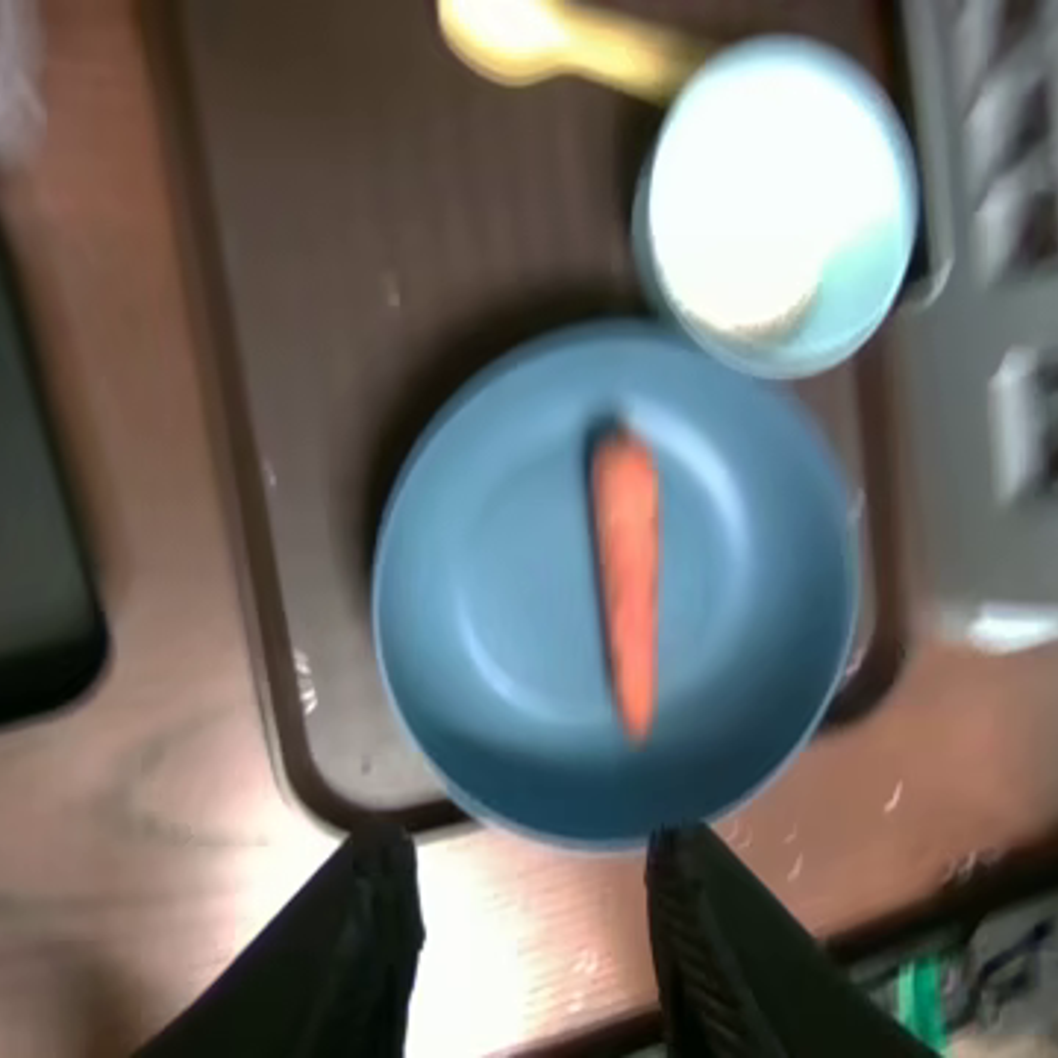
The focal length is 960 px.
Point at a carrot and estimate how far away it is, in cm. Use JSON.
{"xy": [624, 486], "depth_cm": 38.6}
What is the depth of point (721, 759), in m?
0.406
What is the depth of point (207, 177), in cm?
35.4
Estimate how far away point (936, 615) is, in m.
0.468
